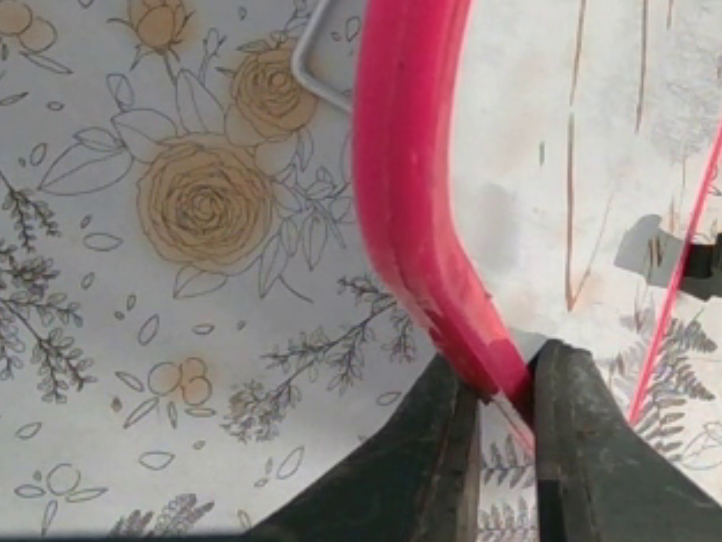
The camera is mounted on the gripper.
Question: What depth does the camera see point [282, 261] at?
[1] 17.9 in [2] 12.1 in
Answer: 2

Question: What depth does the camera see point [628, 485] at?
[1] 1.7 in [2] 0.4 in [3] 3.4 in [4] 0.8 in
Answer: 3

Question: What depth does the camera see point [637, 538] at?
[1] 1.7 in [2] 5.0 in [3] 1.0 in [4] 2.9 in
Answer: 4

Question: What depth does the camera see point [460, 381] at?
[1] 2.6 in [2] 4.7 in
Answer: 2

